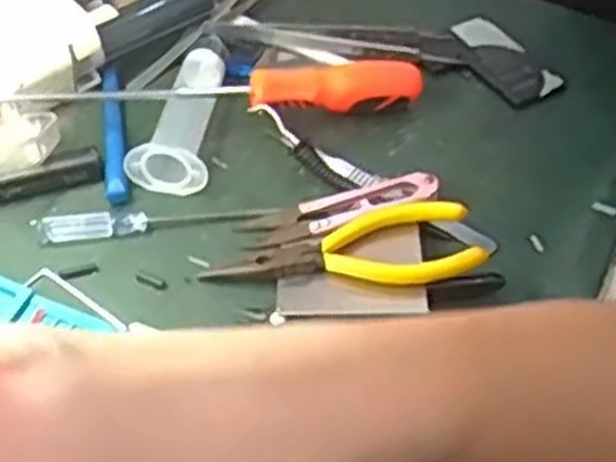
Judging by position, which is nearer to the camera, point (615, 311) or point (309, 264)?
point (615, 311)

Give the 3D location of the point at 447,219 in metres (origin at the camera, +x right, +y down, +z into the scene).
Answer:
(0.067, -0.005, 0.445)

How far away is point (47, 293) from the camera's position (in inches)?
15.85

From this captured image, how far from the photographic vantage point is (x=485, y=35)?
56.4 centimetres

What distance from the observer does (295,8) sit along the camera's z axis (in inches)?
23.87

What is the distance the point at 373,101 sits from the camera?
49.8 centimetres

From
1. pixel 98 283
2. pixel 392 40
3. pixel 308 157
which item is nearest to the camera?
pixel 98 283

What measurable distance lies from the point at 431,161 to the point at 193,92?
0.138m

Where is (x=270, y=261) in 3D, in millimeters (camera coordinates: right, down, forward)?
(-18, 14, 419)

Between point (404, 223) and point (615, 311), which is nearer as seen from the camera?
point (615, 311)

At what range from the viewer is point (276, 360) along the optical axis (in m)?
0.185

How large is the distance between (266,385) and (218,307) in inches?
9.14

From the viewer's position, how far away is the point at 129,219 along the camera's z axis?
438 mm

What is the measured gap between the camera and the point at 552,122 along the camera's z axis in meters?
0.516

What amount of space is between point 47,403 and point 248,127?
14.08 inches

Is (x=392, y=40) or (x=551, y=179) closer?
(x=551, y=179)

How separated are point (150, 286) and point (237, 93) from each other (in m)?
0.133

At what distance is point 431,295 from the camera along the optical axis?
417 millimetres

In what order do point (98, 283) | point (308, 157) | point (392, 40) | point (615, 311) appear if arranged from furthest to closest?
point (392, 40) > point (308, 157) > point (98, 283) > point (615, 311)

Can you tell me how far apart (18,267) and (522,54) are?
1.066 ft

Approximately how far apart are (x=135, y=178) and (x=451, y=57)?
0.696ft

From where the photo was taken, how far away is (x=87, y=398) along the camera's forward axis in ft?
0.504

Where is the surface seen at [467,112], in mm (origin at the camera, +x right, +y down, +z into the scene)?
(88, -66, 515)
